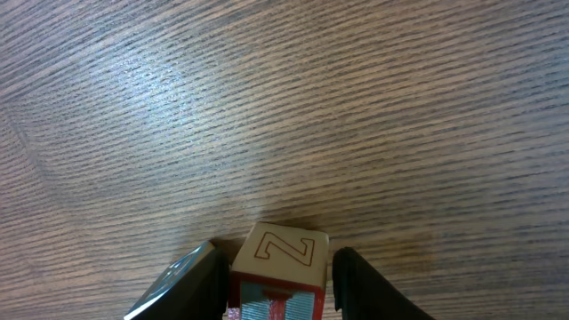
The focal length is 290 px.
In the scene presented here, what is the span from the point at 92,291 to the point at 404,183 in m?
0.162

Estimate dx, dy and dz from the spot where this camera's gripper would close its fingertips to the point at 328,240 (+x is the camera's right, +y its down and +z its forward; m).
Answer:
(0.017, -0.004, 0.014)

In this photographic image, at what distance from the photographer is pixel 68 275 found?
148mm

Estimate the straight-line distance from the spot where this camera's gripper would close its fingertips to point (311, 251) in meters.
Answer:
0.011

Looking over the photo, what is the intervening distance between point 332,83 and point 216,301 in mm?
76

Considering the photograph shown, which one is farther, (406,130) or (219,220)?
(219,220)

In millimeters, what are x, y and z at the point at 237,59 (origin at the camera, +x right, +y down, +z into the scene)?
(-17, -35, 100)

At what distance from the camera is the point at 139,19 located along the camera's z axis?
103 mm

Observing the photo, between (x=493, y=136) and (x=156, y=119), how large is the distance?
119 millimetres

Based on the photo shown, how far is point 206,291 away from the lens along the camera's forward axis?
0.231 ft

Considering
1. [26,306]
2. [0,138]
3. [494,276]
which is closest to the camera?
[494,276]

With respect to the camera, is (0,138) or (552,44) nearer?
(552,44)

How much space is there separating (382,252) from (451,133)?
50 millimetres

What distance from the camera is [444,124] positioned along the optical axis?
93 millimetres

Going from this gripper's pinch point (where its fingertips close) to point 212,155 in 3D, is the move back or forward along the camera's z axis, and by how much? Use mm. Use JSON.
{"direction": "forward", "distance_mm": 17}

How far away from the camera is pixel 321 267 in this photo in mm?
91

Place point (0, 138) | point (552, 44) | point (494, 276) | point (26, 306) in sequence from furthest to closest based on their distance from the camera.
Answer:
point (26, 306)
point (0, 138)
point (494, 276)
point (552, 44)

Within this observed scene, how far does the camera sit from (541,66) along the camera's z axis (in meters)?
0.084

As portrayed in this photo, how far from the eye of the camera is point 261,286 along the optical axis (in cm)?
8.4

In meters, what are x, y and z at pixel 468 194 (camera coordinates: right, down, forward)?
(0.063, 0.011, 0.098)

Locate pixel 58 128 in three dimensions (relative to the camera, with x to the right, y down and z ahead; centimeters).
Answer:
(-9.8, -1.4, 12.3)

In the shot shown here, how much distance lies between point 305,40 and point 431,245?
8.6 centimetres

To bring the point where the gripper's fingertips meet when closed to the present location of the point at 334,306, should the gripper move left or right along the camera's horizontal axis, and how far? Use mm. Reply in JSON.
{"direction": "right", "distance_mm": 21}

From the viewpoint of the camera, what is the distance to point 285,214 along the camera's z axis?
113mm

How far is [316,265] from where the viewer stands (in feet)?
0.300

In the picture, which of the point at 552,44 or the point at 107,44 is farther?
the point at 107,44
